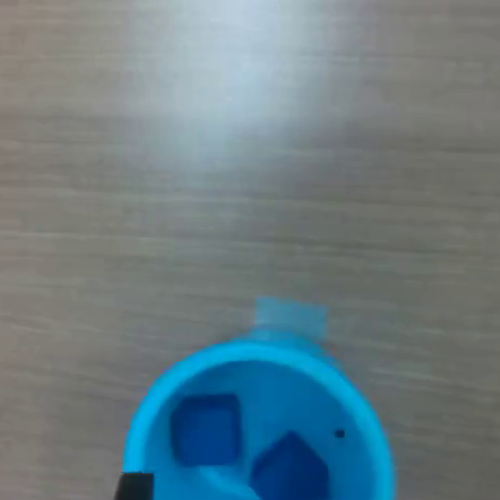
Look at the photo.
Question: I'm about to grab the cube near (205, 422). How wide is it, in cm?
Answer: Roughly 3.2 cm.

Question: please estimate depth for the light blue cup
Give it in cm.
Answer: Approximately 30.9 cm.

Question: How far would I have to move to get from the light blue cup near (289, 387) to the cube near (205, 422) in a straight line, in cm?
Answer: The distance is about 4.3 cm.

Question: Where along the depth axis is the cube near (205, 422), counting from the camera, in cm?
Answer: I'd say 29.6 cm.

